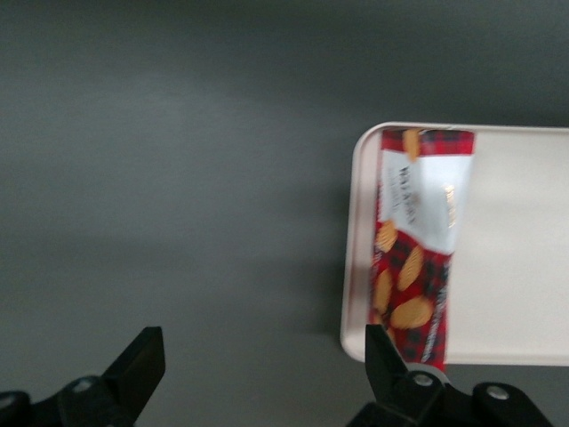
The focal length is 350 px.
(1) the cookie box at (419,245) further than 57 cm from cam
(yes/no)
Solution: no
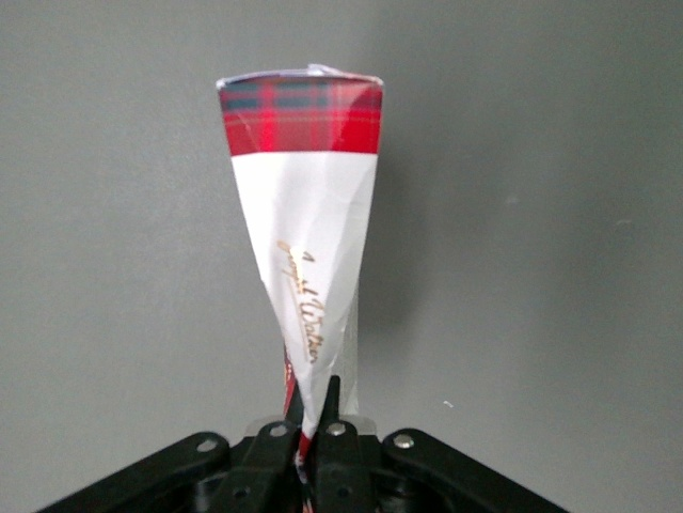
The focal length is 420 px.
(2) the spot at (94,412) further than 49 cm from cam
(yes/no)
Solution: no
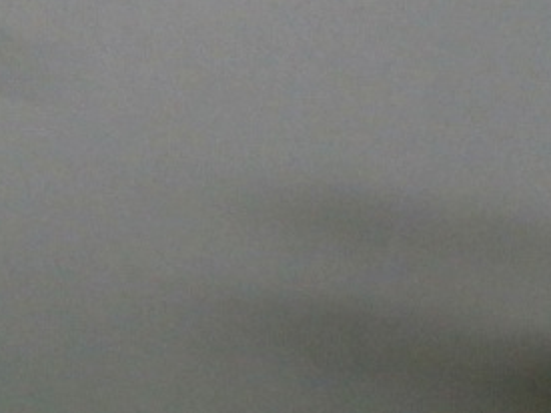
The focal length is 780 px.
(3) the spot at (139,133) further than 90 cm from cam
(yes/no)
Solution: no
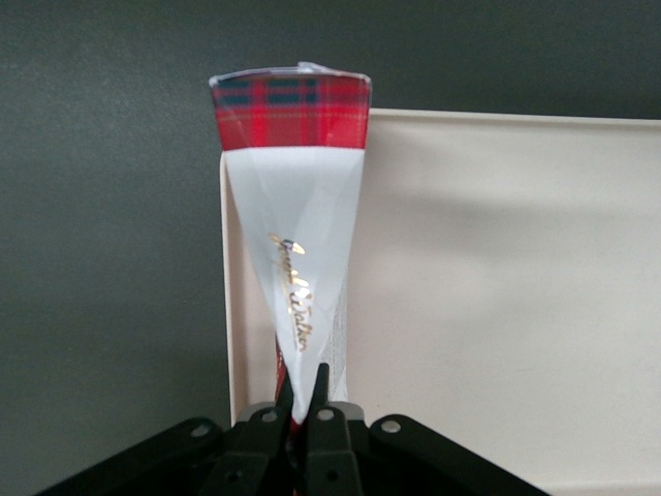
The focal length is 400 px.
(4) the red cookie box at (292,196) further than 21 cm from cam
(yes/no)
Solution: no
